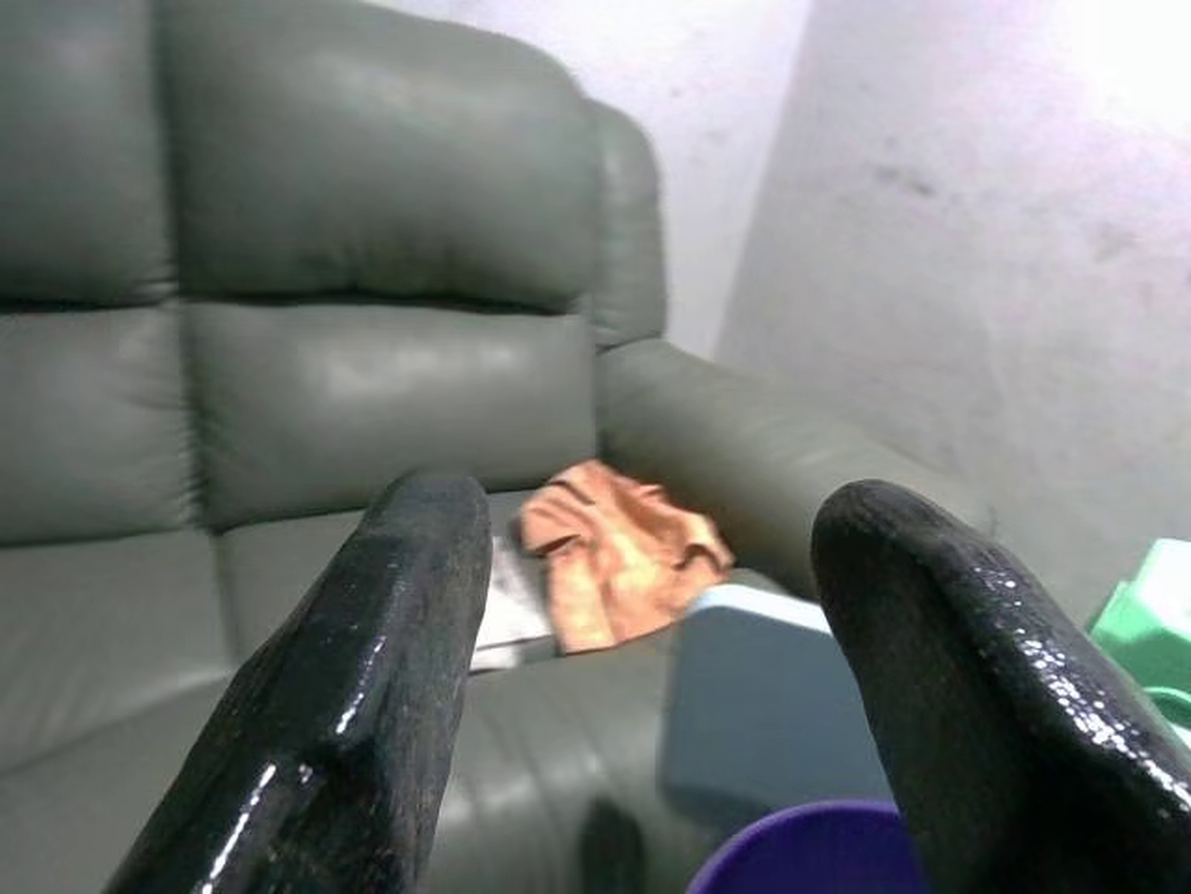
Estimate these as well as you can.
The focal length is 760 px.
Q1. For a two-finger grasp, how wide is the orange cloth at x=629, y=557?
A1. I'd say 8 inches.

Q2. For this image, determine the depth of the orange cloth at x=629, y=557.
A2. Approximately 35 inches.

